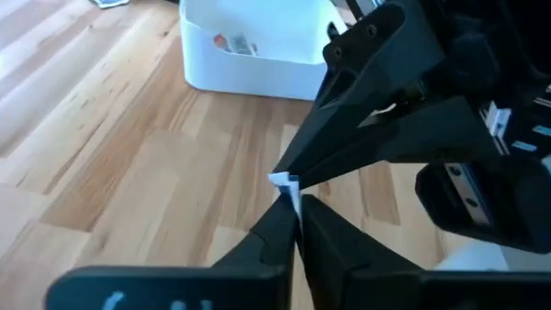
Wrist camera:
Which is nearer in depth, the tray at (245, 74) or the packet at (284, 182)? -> packet
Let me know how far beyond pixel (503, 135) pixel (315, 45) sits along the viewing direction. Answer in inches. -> 11.9
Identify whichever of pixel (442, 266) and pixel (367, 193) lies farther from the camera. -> pixel (367, 193)
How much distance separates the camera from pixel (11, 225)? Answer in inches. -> 8.2
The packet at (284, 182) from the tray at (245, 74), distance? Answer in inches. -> 9.9
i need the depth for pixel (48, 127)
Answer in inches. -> 10.5
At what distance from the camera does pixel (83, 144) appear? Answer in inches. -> 10.4
